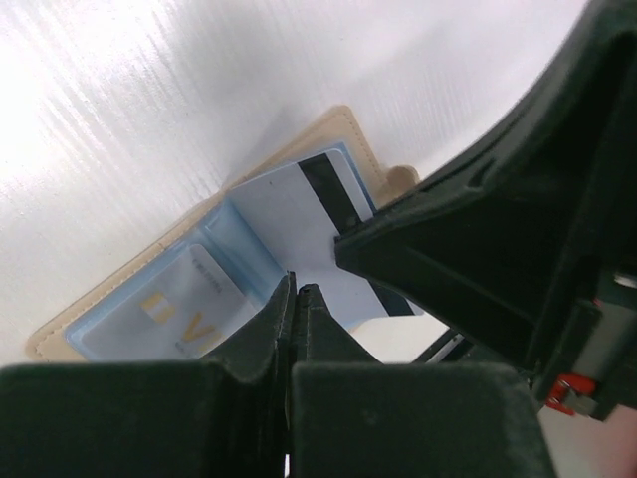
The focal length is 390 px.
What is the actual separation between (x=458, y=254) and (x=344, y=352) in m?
0.057

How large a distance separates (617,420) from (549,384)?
1.619 feet

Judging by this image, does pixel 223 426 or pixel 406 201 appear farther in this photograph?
pixel 406 201

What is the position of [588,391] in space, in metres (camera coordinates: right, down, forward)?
(0.069, 0.038, 0.099)

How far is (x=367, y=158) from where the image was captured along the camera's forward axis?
192mm

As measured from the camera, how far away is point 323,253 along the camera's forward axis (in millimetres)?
166

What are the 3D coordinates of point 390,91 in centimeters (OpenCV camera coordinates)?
(3.4, -7.5, 19.1)

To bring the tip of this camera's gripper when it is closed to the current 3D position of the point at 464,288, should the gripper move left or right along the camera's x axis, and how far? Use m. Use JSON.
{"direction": "right", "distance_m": 0.054}

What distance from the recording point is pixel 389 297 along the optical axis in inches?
6.61

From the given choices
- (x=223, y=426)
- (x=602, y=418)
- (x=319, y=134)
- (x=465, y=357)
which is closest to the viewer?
(x=223, y=426)

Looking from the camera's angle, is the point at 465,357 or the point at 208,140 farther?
the point at 465,357

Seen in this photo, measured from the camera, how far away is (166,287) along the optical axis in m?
0.153

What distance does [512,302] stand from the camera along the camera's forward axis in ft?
0.368

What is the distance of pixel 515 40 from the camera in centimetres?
22.6

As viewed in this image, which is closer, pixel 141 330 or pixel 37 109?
pixel 37 109

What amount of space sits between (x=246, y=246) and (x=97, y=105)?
75mm

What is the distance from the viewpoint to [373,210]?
0.145 m

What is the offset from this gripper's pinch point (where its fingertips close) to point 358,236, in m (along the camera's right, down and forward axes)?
(0.020, -0.021, -0.004)

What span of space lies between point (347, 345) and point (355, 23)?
14.9 centimetres

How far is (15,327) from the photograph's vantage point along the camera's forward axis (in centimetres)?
13.5

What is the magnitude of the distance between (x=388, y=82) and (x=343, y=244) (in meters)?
0.090

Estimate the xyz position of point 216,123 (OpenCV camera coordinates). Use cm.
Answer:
(-4.1, -4.7, 15.4)

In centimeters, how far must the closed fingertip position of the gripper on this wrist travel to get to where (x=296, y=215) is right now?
3.2

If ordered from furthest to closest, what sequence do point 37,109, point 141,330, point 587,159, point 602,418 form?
point 141,330 > point 37,109 > point 602,418 > point 587,159

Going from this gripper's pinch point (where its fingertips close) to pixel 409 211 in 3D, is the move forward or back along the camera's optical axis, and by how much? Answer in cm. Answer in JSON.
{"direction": "back", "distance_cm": 2.7}

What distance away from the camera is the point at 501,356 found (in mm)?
123

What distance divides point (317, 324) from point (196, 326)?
0.083 metres
